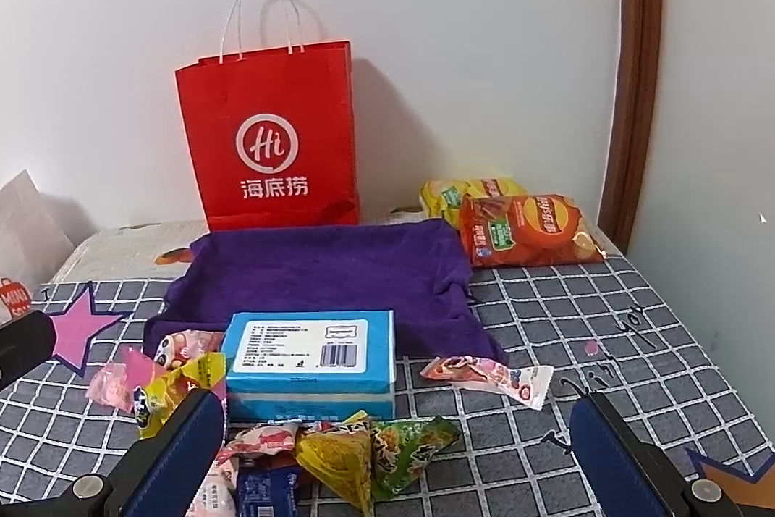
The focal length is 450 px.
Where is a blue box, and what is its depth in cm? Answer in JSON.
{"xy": [322, 364], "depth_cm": 35.9}
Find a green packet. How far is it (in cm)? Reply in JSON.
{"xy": [407, 446], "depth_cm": 30.4}
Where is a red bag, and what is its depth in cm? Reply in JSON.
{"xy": [265, 116], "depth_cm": 53.1}
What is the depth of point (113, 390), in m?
0.369
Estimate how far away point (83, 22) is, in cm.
50.7
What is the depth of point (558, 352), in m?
0.435
